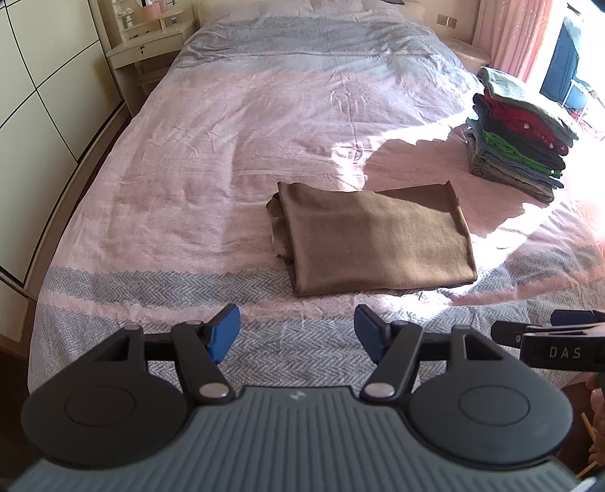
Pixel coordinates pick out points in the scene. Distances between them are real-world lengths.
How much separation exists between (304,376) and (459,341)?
12.44 inches

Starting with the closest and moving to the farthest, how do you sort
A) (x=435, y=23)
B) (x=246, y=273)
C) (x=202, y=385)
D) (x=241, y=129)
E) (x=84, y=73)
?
(x=202, y=385) → (x=246, y=273) → (x=241, y=129) → (x=84, y=73) → (x=435, y=23)

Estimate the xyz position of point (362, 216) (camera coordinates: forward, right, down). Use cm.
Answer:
(52.4, 12.5, -4.7)

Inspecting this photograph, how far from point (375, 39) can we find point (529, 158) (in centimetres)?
99.4

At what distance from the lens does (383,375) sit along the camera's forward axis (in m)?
0.07

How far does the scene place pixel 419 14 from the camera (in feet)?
4.20

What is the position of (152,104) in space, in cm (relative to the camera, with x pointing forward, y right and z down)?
(87.3, -54.5, -51.6)

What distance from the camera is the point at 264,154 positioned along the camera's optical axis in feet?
2.17

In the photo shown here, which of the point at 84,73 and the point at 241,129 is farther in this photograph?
the point at 84,73

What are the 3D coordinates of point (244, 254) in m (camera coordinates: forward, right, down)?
(0.504, -0.096, 0.024)

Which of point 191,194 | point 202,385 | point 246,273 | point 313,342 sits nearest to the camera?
point 202,385

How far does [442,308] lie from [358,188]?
317 mm

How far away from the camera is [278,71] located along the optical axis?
0.94m

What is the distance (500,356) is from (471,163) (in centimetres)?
77.6

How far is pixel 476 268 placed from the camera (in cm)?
46.1

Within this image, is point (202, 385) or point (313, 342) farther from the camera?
point (313, 342)

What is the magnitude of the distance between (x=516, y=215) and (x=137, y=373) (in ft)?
2.53

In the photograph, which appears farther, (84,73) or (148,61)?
(148,61)

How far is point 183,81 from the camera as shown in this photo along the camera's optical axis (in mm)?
951

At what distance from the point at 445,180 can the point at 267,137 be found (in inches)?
18.70

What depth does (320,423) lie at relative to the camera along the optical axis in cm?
5.0

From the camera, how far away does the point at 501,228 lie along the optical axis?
0.53m

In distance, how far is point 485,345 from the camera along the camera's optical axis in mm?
73
